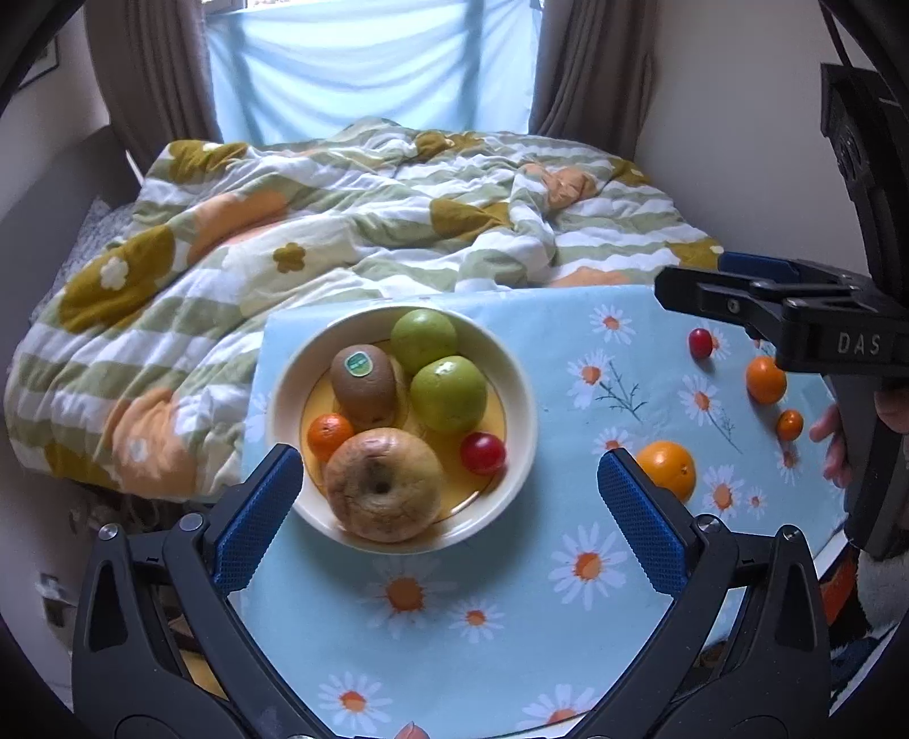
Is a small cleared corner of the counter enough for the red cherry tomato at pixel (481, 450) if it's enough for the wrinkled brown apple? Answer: yes
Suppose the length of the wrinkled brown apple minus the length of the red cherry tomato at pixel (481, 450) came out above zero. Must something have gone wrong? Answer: no
